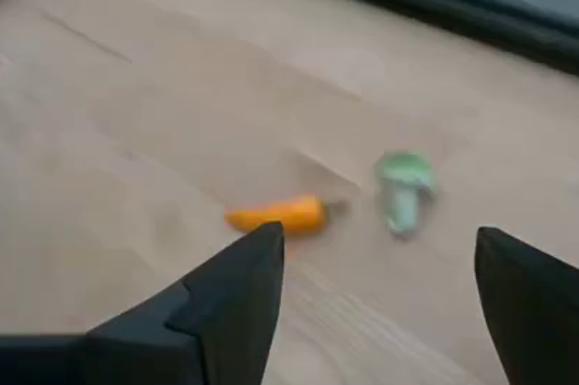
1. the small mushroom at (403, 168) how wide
Around 25 millimetres, I'd say.
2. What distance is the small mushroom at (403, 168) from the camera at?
About 239 millimetres.
